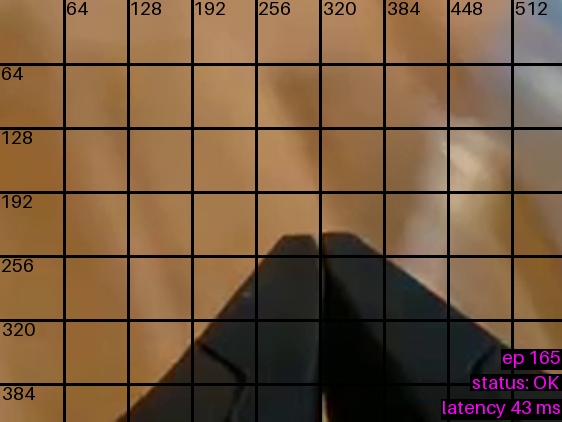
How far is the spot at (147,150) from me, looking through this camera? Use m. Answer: 0.236 metres.
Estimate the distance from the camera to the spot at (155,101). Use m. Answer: 0.240 metres.
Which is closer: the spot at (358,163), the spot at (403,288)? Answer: The spot at (403,288).
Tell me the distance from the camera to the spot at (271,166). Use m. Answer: 0.241 metres.
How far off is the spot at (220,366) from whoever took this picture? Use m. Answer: 0.071 metres.
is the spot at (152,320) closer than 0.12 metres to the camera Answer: No.
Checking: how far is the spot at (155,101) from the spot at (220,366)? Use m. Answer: 0.177 metres.
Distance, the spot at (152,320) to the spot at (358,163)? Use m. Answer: 0.072 metres.
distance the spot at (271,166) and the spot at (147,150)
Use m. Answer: 0.034 metres.
